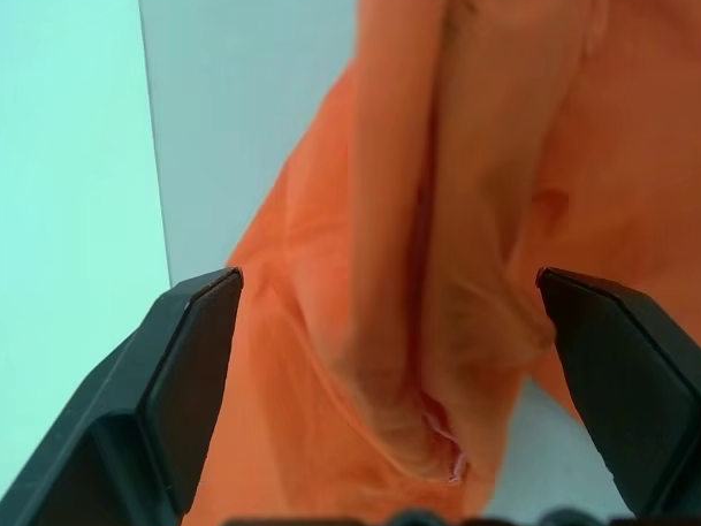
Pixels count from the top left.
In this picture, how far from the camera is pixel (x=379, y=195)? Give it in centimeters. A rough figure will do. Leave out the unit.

10

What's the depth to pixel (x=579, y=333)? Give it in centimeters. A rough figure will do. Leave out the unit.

9

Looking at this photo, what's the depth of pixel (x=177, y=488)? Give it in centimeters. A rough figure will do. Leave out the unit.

7

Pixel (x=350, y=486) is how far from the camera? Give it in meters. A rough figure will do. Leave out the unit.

0.16

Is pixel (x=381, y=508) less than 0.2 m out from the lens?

yes

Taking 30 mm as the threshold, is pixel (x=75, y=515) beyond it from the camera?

yes

